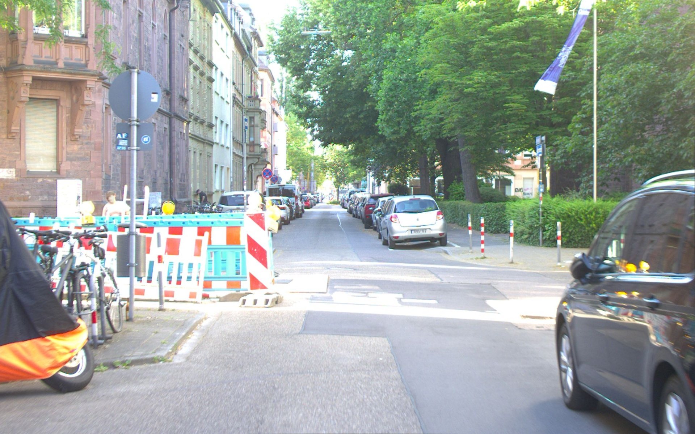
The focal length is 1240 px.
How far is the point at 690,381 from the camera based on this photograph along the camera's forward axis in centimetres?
625

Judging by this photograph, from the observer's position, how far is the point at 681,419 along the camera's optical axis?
6333 mm

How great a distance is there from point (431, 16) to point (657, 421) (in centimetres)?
4507

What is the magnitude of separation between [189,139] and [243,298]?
3556 cm

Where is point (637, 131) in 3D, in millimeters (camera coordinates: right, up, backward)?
(8760, 2416, -37120)

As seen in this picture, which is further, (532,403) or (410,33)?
(410,33)

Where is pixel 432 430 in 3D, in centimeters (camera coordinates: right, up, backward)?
(57, -142, -811)

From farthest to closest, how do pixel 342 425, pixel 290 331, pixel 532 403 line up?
pixel 290 331 → pixel 532 403 → pixel 342 425

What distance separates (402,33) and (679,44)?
15129 mm

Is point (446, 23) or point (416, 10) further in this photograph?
point (416, 10)

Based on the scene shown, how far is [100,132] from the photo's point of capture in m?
34.4

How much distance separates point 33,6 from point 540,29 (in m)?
19.5

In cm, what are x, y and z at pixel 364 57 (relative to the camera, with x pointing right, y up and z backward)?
(100, 806, -6497)

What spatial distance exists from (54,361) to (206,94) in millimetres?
51989

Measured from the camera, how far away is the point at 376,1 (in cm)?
5252

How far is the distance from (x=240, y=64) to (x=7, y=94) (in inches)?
1856

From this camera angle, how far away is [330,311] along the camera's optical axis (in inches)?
615

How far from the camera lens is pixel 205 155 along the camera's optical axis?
199ft

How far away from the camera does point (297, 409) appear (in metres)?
8.83

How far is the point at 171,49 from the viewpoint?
48.0 meters

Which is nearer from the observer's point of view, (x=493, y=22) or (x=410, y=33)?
(x=493, y=22)

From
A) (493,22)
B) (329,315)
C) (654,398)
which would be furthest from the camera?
(493,22)

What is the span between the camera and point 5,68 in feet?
106
